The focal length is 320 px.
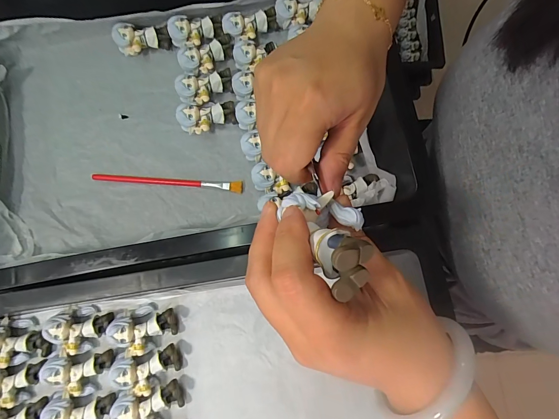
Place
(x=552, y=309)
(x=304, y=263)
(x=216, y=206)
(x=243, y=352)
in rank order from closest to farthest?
(x=304, y=263)
(x=552, y=309)
(x=243, y=352)
(x=216, y=206)

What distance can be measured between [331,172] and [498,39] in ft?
0.51

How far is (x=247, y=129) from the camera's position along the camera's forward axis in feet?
1.16

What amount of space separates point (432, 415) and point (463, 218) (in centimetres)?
13.7

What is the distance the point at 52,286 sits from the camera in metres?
0.25

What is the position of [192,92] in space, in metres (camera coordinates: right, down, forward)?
(-0.096, -0.128, 0.346)

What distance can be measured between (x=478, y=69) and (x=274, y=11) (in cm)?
24.1

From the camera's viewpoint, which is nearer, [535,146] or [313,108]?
[313,108]

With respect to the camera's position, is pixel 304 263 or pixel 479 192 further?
pixel 479 192

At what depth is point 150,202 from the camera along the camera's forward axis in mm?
347

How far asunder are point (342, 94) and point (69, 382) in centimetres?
34.5

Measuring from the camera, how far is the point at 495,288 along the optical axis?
20.6 centimetres

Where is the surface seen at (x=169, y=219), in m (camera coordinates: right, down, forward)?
(-0.120, 0.011, 0.343)

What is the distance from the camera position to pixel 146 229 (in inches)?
13.33

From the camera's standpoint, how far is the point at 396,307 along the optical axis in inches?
5.67

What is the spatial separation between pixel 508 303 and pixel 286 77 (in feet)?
0.64

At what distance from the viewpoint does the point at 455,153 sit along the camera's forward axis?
0.787ft

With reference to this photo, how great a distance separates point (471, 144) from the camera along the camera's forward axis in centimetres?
22.9

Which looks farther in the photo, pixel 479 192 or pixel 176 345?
pixel 176 345

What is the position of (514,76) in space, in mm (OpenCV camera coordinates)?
(156, -88, 209)

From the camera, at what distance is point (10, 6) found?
0.32 metres

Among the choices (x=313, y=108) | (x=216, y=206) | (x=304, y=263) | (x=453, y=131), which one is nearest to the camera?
(x=304, y=263)

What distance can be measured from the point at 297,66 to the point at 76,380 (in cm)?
33.2
